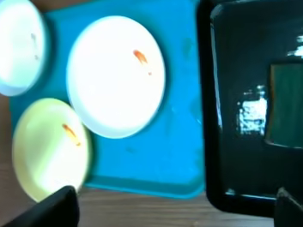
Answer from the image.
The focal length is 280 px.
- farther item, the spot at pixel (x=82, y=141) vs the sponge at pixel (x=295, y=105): the spot at pixel (x=82, y=141)
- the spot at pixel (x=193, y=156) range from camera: 393 mm
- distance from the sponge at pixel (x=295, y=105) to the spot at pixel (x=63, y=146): 384 mm
